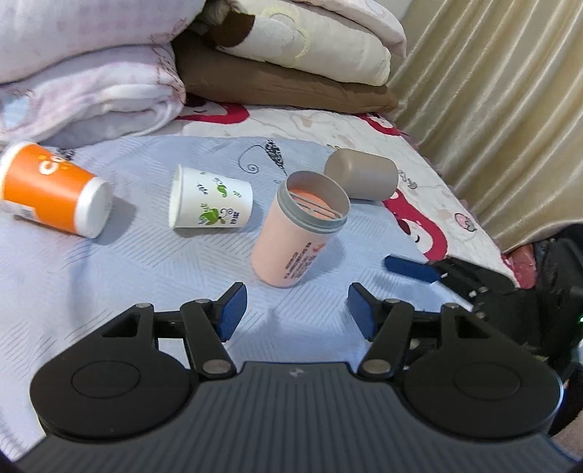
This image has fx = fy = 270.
### how far away is the spot at (413, 94) from the camera in this shot
[A] 1.11 m
[B] 1.98 m
A

### Find the depth of the spot at (108, 110).
[A] 0.30 m
[B] 0.47 m
A

### I'd like the distance from the camera to the spot at (405, 260).
[A] 0.11 m
[B] 0.24 m
[C] 0.53 m
[D] 1.14 m
B

### I'm trying to figure out if the spot at (387, 414) or the spot at (91, 127) is closer to the camera. Which?
[A] the spot at (387, 414)
[B] the spot at (91, 127)
A

### how far away is the spot at (207, 338) from the camera in this shot
[A] 0.14 m
[B] 0.07 m
[C] 0.04 m
[D] 0.29 m
B

### What is the depth value of the spot at (147, 14)?
[A] 0.11 m
[B] 0.49 m
[C] 0.05 m
[D] 0.23 m
D

